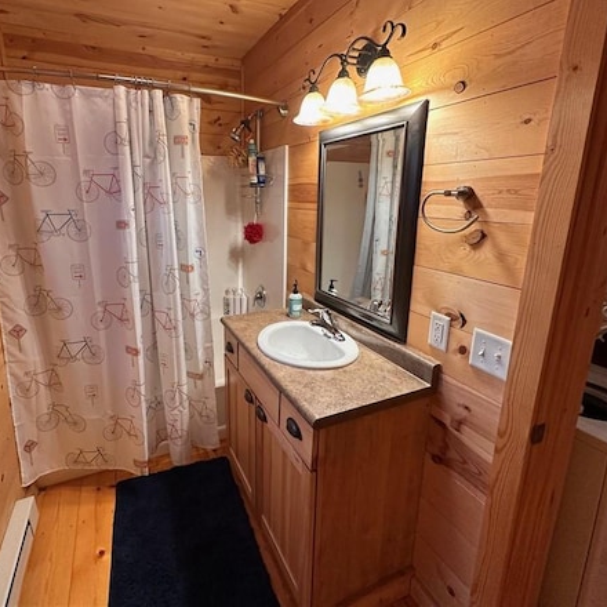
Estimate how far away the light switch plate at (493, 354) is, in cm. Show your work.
Opposite edges: (470, 346), (509, 361)
Physical span ≈ 11.3 cm
Span in the image = √((509 − 470)² + (361 − 346)²) = 42 px
Focal length ≈ 360 px
Depth = focal length × physical span / span in the image = 360 × 11.3 / 42 = 96.9 cm
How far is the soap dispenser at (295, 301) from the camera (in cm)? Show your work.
Opposite edges: (296, 280), (294, 318)
Physical span ≈ 18.7 cm
Span in the image = √((296 − 294)² + (318 − 280)²) = 38 px
Depth = focal length × physical span / span in the image = 360 × 18.7 / 38 = 177.2 cm
